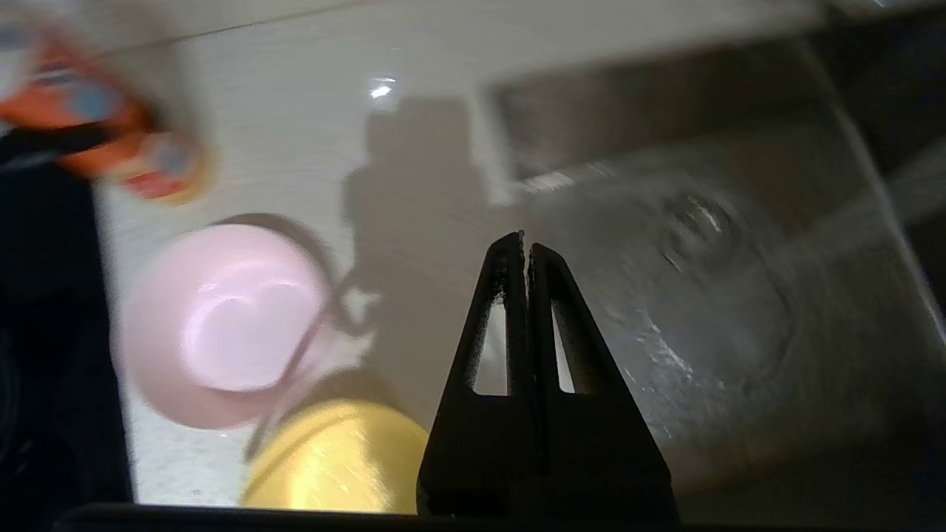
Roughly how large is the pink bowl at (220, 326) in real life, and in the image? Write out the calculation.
Actual span ≈ 12.1 cm
Endpoints: (146, 398), (302, 248)
Span in the image = √((302 - 146)² + (398 - 248)²) = 216 px
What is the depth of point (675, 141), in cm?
38.5
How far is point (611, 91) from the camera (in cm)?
39.4
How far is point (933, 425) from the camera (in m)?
0.334
